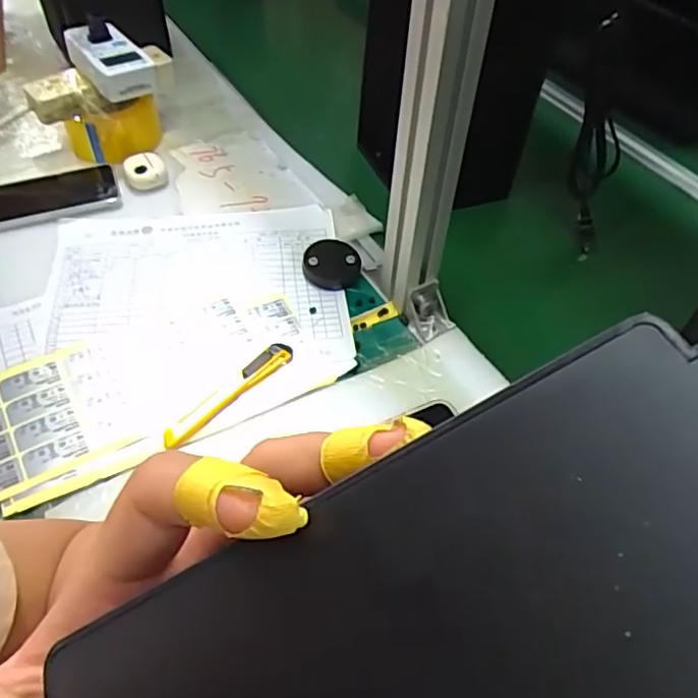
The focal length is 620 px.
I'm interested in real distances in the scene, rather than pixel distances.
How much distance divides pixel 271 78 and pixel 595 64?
819 mm

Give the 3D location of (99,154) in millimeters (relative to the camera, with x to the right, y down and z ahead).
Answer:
(-302, -236, 754)

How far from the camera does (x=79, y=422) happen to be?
529 mm

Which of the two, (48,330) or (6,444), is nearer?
(6,444)

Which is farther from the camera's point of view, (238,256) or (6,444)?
(238,256)

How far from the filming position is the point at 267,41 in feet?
4.443

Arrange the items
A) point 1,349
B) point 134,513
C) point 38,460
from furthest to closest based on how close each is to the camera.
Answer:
point 1,349 → point 38,460 → point 134,513

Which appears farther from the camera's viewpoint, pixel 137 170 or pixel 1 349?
pixel 137 170

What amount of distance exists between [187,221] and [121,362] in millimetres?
200

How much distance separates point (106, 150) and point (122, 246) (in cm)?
16.7

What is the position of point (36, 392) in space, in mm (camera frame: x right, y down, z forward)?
(-272, 38, 542)

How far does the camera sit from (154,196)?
72.8cm

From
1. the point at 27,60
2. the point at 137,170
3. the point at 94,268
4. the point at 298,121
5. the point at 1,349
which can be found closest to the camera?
the point at 1,349

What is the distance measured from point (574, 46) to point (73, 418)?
71.8cm

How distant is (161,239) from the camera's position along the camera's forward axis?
0.681 metres

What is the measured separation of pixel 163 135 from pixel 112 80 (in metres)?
0.129

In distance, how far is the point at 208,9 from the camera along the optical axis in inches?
49.26

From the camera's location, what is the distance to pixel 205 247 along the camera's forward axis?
67.5 cm

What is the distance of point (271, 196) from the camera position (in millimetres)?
726

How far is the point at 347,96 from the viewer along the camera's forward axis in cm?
148.3

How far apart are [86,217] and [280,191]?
21.6 centimetres

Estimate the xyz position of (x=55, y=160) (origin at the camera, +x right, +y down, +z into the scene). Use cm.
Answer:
(-36.1, -23.2, 76.7)

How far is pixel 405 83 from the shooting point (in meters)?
0.478
